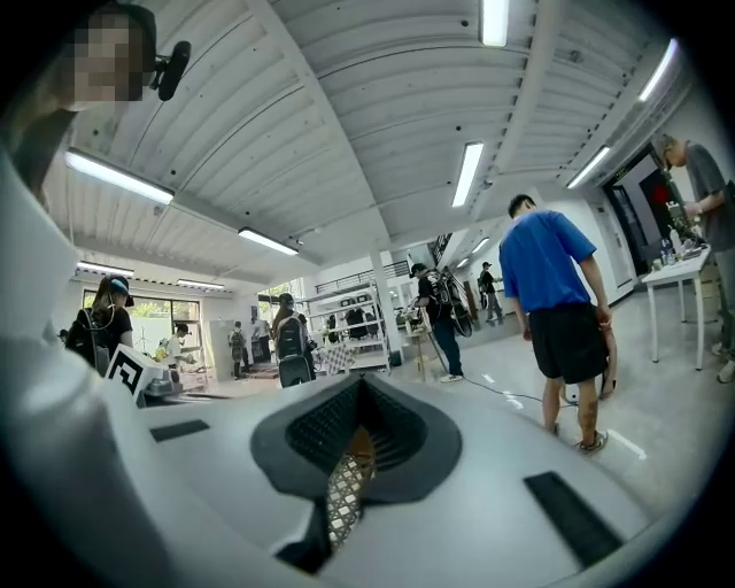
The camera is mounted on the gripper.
Question: Depth of the spot at pixel x=463, y=368 from the viewer, in centimeters?
Answer: 237 cm.

Question: Depth of the spot at pixel x=210, y=261 from the viewer, in centimeters?
Answer: 295 cm.

Question: Depth of the spot at pixel x=441, y=385 from the viewer, in centimeters?
Answer: 205 cm.

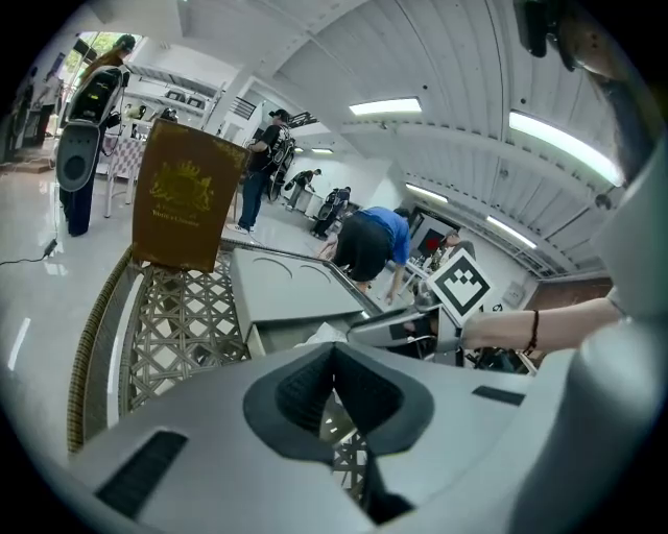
Question: Depth of the spot at pixel x=464, y=344 from the viewer, in centimeters?
Answer: 15 cm.

Question: Depth of the spot at pixel x=294, y=241 from the viewer, in centimeters?
Answer: 296 cm.

Question: Depth of the spot at pixel x=268, y=211 from the viewer, in centimeters?
Answer: 363 cm.

